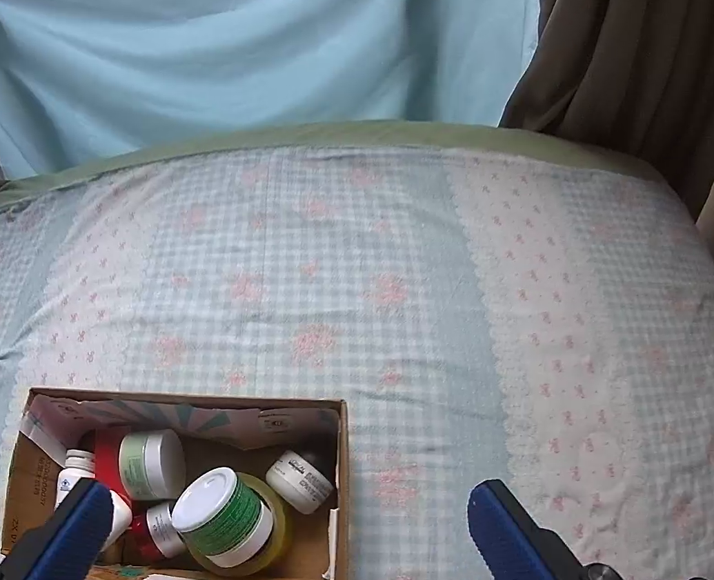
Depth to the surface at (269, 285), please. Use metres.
From the viewpoint of this photo, the surface at (269, 285) is 0.480 metres away.
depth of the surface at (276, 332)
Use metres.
In this image, the depth of the surface at (276, 332) is roughly 0.445 metres.
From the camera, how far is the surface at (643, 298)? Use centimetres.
Looking through the camera, the surface at (643, 298) is about 46.9 centimetres away.
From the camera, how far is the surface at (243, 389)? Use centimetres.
Looking through the camera, the surface at (243, 389) is about 40.9 centimetres away.
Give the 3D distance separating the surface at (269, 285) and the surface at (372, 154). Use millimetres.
A straight line from the surface at (269, 285) to the surface at (372, 154) would be 260 millimetres long.
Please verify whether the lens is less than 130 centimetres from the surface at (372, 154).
yes
